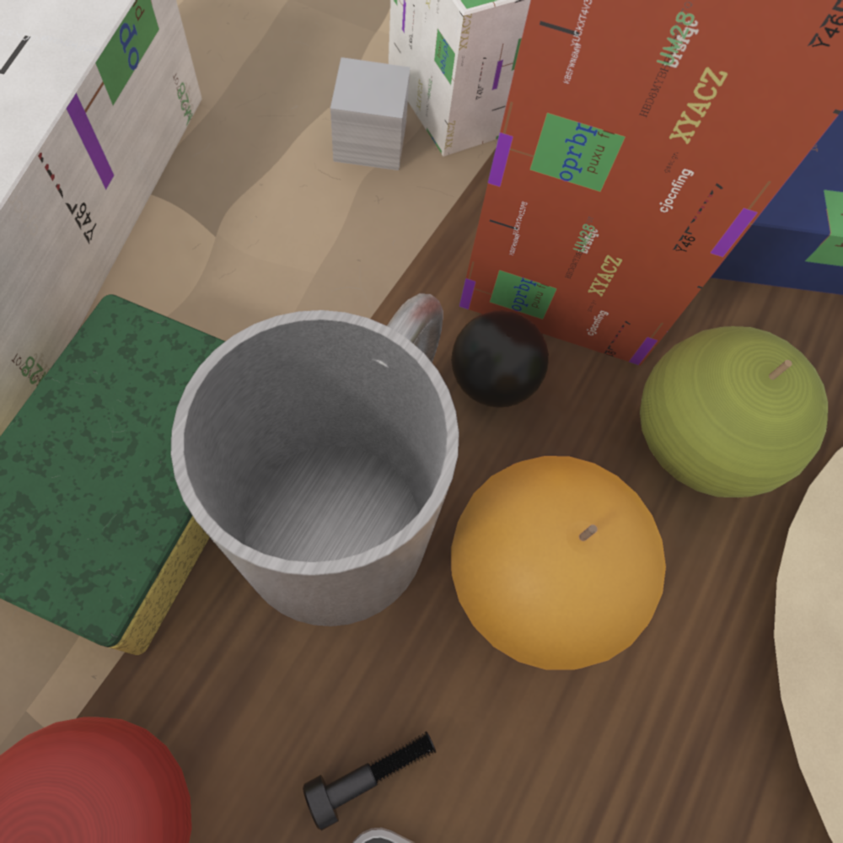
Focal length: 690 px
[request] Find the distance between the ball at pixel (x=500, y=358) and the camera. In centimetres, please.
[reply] 27 cm
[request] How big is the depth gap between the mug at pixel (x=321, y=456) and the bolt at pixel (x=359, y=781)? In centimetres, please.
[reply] 5 cm
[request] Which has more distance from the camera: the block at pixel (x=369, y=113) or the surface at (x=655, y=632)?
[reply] The block at pixel (x=369, y=113)
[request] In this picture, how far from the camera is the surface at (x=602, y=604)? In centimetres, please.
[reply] 21 cm
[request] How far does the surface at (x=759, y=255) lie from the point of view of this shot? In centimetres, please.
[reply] 32 cm
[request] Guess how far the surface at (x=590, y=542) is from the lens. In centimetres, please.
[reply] 21 cm
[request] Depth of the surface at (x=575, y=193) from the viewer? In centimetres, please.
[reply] 23 cm
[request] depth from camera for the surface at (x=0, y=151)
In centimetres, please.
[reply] 24 cm
